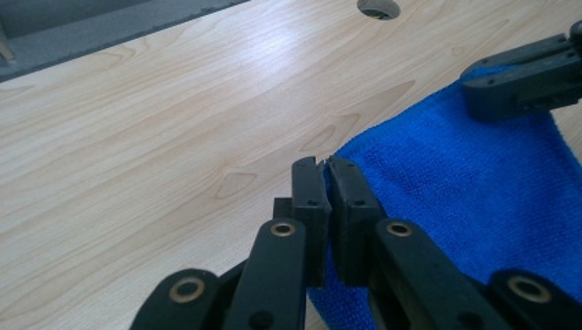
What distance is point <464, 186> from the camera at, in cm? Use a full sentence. The z-distance from the camera to point <464, 186> is 12.7 centimeters.
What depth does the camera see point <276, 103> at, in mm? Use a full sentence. Seen from the camera, point <276, 103> lies at a depth of 243 millimeters.
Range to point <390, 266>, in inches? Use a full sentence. From the lens, point <390, 266> is about 2.4 inches away.
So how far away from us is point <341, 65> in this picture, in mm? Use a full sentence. The distance between the lens and point <341, 65> is 275 millimeters.
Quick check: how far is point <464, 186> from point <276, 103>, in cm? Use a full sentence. The actual distance between point <464, 186> and point <276, 103> is close to 15.6 centimeters.
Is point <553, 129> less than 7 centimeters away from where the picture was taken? no
